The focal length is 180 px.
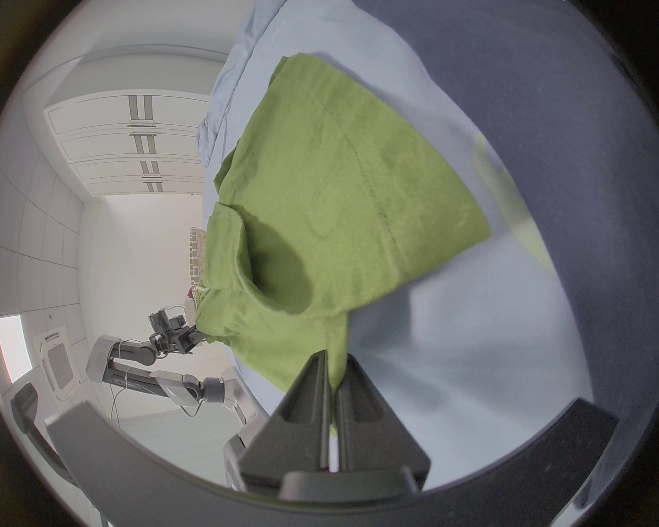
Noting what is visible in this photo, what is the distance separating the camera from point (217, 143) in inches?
21.56

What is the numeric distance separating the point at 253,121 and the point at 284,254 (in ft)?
0.440

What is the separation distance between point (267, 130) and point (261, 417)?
515 millimetres

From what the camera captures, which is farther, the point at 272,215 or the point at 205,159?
the point at 205,159

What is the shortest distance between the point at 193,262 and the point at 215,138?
58.4 centimetres

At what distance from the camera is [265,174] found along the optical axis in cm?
14.7

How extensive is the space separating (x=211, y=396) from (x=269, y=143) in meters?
0.666

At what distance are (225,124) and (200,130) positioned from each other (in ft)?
2.381

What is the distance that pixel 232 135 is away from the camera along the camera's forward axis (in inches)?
11.86

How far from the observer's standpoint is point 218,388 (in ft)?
1.420

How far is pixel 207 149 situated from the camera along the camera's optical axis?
694 mm

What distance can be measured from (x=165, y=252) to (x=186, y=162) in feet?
7.196

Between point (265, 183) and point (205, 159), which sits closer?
point (265, 183)

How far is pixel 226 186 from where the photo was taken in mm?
190

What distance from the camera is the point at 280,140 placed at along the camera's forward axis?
4.98 inches

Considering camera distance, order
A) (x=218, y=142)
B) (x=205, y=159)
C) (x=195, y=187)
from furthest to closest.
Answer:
(x=195, y=187)
(x=205, y=159)
(x=218, y=142)

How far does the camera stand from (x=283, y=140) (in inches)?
4.86

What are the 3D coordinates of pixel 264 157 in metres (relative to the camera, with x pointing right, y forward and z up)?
(-0.060, 0.145, 0.099)

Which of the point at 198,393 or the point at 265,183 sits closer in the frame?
the point at 265,183

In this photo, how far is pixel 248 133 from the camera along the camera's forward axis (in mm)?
142

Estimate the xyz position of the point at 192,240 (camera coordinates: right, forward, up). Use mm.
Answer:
(-440, 486, 74)

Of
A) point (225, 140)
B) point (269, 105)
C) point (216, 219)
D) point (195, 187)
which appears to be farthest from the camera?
point (195, 187)

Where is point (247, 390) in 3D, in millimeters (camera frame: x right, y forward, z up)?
(-224, 397, -348)
